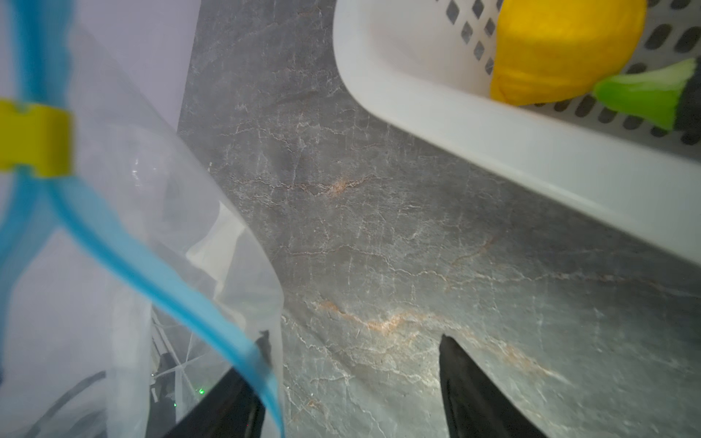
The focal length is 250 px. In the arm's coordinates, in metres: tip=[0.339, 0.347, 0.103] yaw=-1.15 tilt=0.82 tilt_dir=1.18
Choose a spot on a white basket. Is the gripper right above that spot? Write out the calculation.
White basket: at (414, 49)
Spot straight below the gripper: (431, 300)
Offset right in the image ~ 0.025 m (measured in the arm's xy plane; from this camera angle, the point appears left of the landing spot)
Offset up in the image ~ 0.109 m
Image right, in the arm's axes = (cos(yaw), sin(yaw)) = (cos(-1.15), sin(-1.15)) = (0.408, -0.913)
Image up, in the arm's axes = (-sin(yaw), cos(yaw)) = (0.913, 0.408)
Move = offset right * image right + offset up * image up = 0.025 * (0.408, -0.913) + 0.109 * (0.913, 0.408) = (0.110, 0.022) m
Target = tip + move = (0.339, 0.347) + (0.110, 0.022) = (0.449, 0.369) m
Length of the move = sqrt(0.110**2 + 0.022**2) = 0.112 m
Lined up (within 0.02 m)? 0.112 >= 0.02, so no
